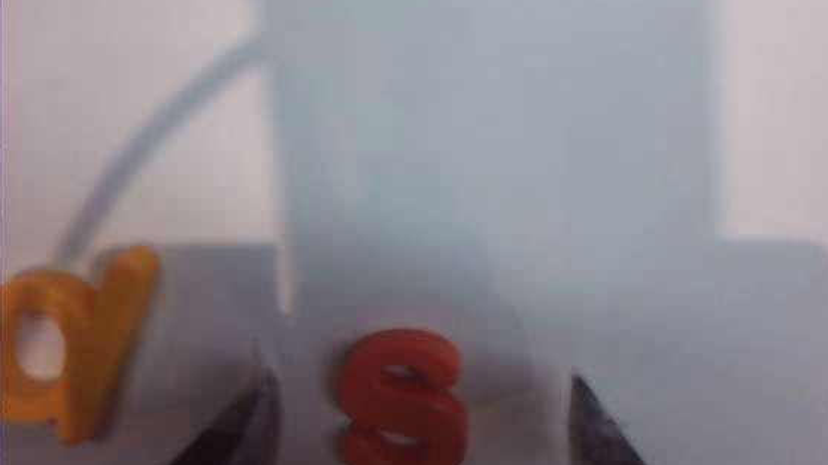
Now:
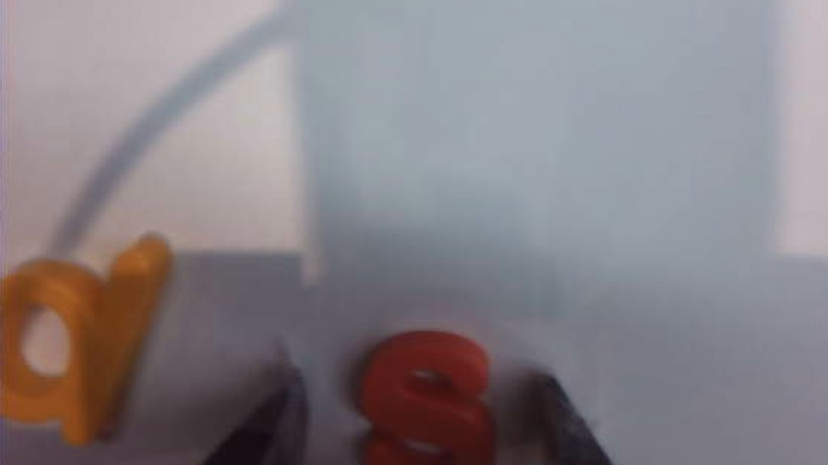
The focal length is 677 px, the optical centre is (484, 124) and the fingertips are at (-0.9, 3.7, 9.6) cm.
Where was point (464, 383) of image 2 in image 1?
[437, 377]
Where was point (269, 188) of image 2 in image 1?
[249, 199]
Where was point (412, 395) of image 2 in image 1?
[388, 389]
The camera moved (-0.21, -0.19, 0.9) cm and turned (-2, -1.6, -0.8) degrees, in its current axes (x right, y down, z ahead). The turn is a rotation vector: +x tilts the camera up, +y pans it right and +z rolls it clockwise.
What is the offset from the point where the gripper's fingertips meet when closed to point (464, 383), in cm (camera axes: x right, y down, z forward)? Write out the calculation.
In image 1: (437, 377)
Lens distortion: small
Corrected for the turn = (437, 377) rotated by (2, 1.6, 0.8) degrees = (453, 349)
Parallax in y = 349 - 383 = -34 px
Pixels from centre = 349 - 124 = 225 px
Depth = (focal length * move down - pixels from centre * move ahead) / parallax = (677 * (-0.19) - 225 * 0.9) / (-34) = (-128.63 - 202.5) / (-34) = -331.13 / (-34) = 9.7 cm
Right of the camera = (x - centre x) * depth / focal length = (464 - 484) * 9.7 / 677 = -0.3 cm
Down from the camera = (y - centre y) * depth / focal length = (383 - 124) * 9.7 / 677 = 3.7 cm
Offset = (right, down, depth) - fingertips = (-0.3, 3.7, 9.7) - (-0.9, 3.7, 9.6) = (0.6, 0.0, 0.1) cm
Is that point where the fingertips would close? yes
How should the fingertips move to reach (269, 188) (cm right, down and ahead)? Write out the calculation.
In image 1: (249, 199)
Lens distortion: small
Corrected for the turn = (249, 199) rotated by (2, 1.6, 0.8) degrees = (270, 171)
Parallax in y = 171 - 188 = -17 px
Pixels from centre = 171 - 124 = 47 px
Depth = (focal length * move down - pixels from centre * move ahead) / parallax = (677 * (-0.19) - 47 * 0.9) / (-17) = (-128.63 - 42.3) / (-17) = -170.93 / (-17) = 10.1 cm
Right of the camera = (x - centre x) * depth / focal length = (269 - 484) * 10.1 / 677 = -3.2 cm
Down from the camera = (y - centre y) * depth / focal length = (188 - 124) * 10.1 / 677 = 1.0 cm
Offset = (right, down, depth) - fingertips = (-3.2, 1.0, 10.1) - (-0.9, 3.7, 9.6) = (-2.3, -2.7, 0.5) cm
Is that point where the fingertips would close? no
